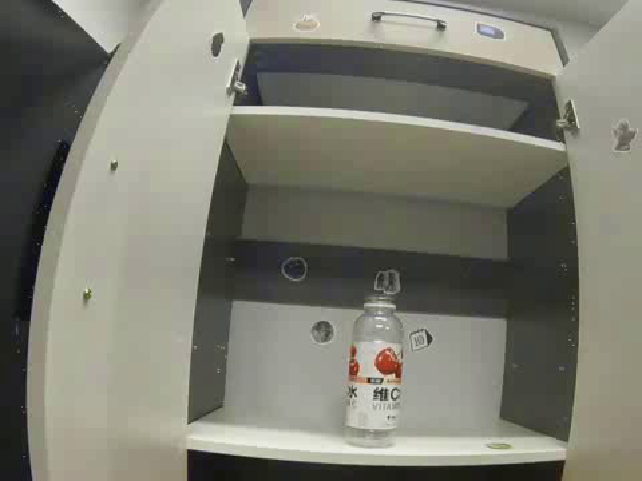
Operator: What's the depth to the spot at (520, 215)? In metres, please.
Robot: About 0.685 metres.
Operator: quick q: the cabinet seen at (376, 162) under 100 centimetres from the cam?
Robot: Yes.
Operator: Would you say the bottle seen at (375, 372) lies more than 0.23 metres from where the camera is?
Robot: Yes.
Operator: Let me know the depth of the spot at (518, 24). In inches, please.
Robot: About 23.4 inches.
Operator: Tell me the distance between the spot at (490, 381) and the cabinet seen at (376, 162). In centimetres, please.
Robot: About 45.9 centimetres.
